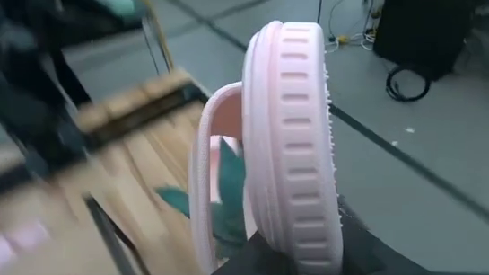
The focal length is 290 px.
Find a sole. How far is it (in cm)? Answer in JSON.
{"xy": [301, 235], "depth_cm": 7.0}
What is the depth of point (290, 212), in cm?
6.9
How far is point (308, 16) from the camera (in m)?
3.04
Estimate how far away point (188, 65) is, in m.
2.55
